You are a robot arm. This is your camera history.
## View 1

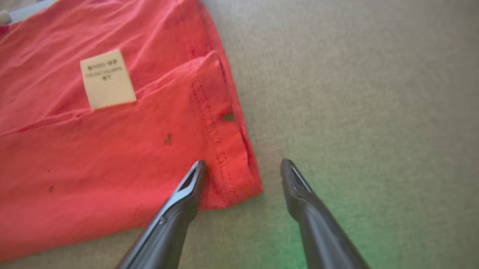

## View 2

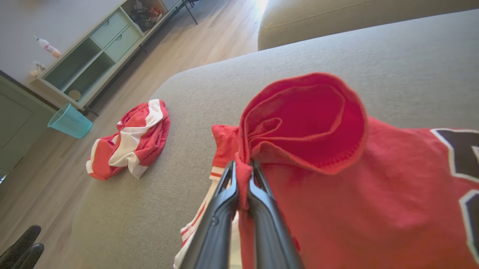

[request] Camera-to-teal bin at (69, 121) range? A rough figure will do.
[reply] 148 cm from the camera.
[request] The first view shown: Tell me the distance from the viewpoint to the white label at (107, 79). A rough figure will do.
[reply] 11 cm or so.
